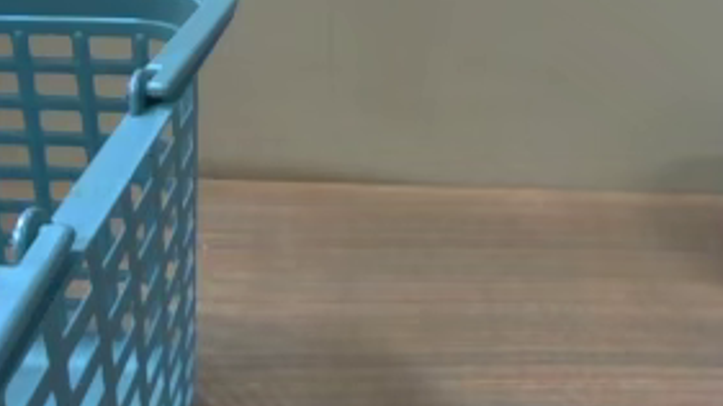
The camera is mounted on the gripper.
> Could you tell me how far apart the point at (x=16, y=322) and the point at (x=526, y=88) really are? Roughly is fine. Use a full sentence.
distance from the point at (x=16, y=322) to the point at (x=526, y=88) is roughly 59 centimeters
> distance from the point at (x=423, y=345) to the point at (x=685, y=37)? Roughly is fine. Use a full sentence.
The segment joining the point at (x=423, y=345) and the point at (x=685, y=37) has a length of 35 centimeters.
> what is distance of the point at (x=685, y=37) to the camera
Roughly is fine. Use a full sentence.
The range from the camera to the point at (x=685, y=37) is 69 centimeters.
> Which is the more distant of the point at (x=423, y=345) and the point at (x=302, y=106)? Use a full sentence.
Given the point at (x=423, y=345) and the point at (x=302, y=106), the farther one from the lens is the point at (x=302, y=106).
